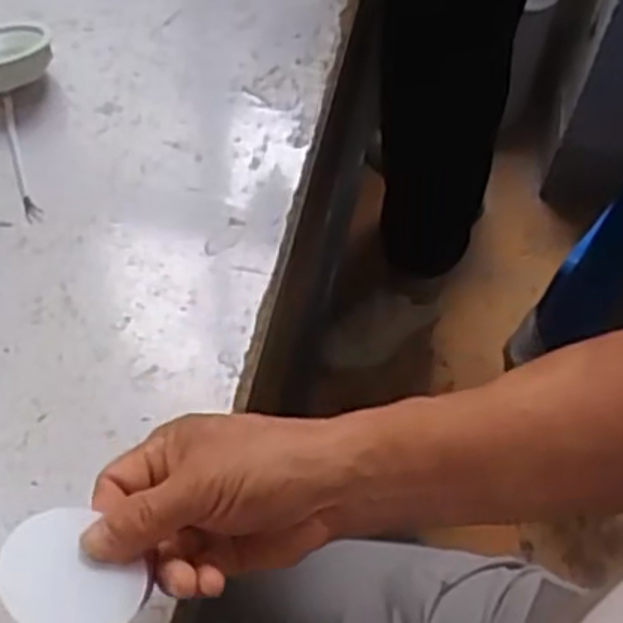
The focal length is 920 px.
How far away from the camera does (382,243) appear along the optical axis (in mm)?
1357

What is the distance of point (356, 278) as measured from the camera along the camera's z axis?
1362 millimetres

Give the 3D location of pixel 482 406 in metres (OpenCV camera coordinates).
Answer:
(0.078, 0.044, 0.424)

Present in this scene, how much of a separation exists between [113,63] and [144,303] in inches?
8.74

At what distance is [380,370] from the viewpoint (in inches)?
55.11

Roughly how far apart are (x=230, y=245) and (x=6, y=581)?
0.28 metres

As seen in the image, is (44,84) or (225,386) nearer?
(225,386)

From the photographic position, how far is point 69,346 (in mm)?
529

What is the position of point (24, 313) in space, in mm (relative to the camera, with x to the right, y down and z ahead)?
(-172, 1, 542)

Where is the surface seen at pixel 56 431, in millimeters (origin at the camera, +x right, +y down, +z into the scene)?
(-141, 66, 498)

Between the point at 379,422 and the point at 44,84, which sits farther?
the point at 44,84

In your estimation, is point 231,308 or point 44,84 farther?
point 44,84

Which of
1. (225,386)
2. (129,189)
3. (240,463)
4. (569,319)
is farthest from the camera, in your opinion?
(569,319)

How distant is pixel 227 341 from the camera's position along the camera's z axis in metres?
0.54

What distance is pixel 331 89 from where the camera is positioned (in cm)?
66.7

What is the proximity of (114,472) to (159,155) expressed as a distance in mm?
286

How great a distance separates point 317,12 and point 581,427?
433mm

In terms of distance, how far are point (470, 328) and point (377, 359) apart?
6.05 inches

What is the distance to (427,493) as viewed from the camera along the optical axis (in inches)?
16.24

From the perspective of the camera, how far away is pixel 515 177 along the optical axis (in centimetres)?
162.0

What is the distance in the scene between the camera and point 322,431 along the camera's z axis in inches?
15.68

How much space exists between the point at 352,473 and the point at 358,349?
999 mm

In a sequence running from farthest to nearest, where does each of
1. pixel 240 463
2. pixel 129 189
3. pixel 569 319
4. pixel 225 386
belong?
pixel 569 319 > pixel 129 189 > pixel 225 386 > pixel 240 463
